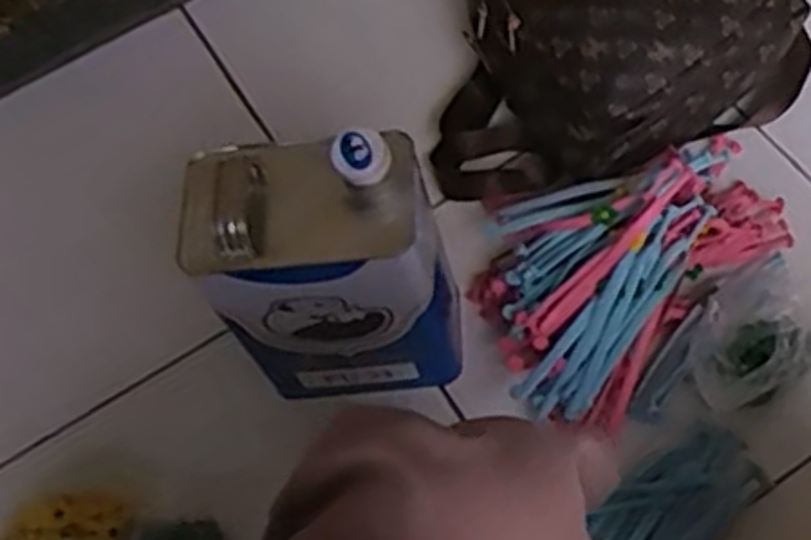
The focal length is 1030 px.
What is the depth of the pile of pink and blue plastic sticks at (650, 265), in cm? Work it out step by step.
Edges: (478, 311), (784, 209)
Physical size ~ 28.1 cm
Size in the image = sqrt((784 - 478)**2 + (311 - 209)**2) = 323 px
Distance = focal length * physical size / size in the image = 1030 * 28.1 / 323 = 89.6 cm
